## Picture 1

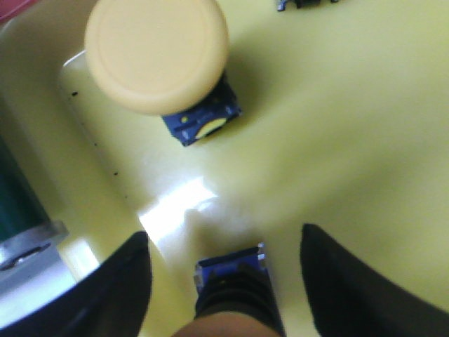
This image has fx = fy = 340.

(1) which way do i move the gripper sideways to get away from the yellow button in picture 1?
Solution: right
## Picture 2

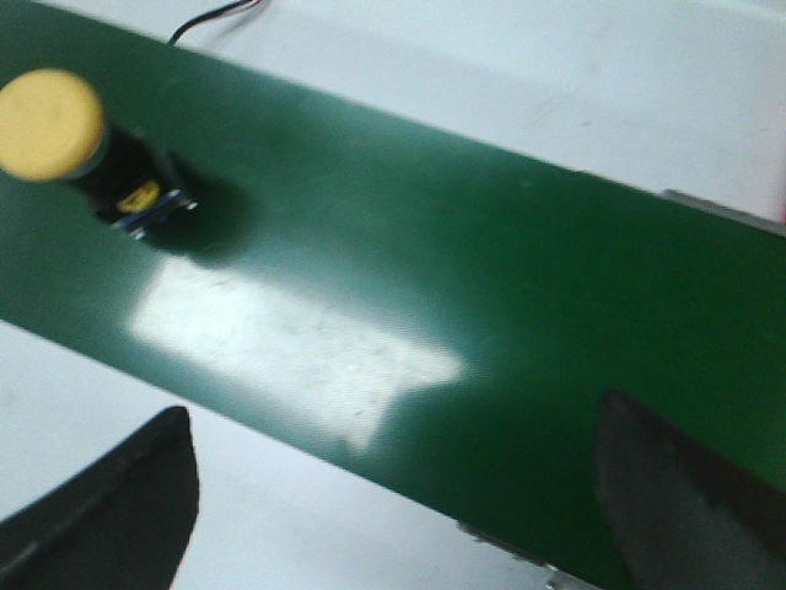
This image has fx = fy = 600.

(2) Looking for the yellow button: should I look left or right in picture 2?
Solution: left
